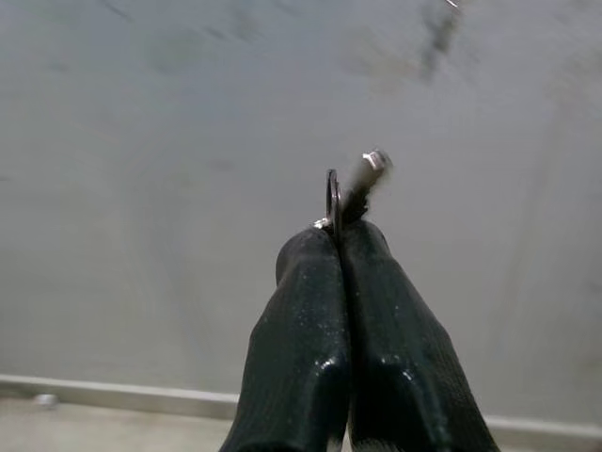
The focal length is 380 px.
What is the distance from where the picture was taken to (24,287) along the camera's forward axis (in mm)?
790

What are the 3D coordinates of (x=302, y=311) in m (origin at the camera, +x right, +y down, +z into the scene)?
(0.001, 0.015, 0.062)

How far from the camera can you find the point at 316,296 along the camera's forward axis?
6.5 centimetres

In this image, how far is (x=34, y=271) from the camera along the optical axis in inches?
30.43

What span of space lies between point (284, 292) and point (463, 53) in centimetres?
50.4

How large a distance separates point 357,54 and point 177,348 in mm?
678

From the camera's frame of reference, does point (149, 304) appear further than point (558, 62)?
Yes

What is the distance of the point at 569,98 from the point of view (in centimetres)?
48.4

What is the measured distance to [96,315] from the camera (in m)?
0.80

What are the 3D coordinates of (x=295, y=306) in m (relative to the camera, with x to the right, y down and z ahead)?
(0.000, 0.015, 0.063)

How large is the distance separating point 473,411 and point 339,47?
19.44 inches

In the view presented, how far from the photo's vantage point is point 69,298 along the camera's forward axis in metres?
0.79

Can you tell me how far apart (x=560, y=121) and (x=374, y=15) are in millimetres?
282

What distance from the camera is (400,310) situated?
6.3 centimetres

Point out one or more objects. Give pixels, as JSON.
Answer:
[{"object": "small key ring", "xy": [334, 195]}]

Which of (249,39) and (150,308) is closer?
(249,39)

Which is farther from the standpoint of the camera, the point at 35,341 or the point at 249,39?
the point at 35,341

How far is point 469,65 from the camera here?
1.569 ft
